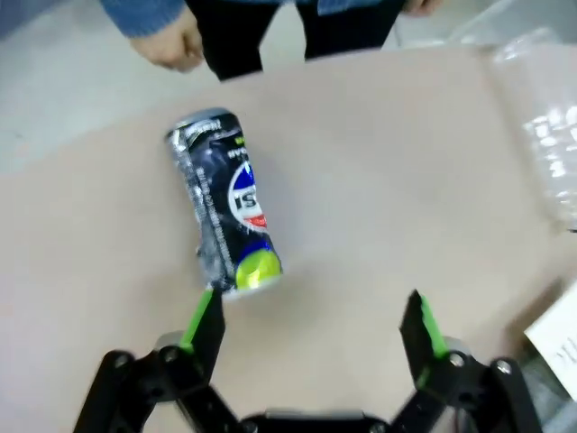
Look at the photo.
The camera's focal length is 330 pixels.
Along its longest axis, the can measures 11.3 centimeters.
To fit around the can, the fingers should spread 3.9 centimeters.
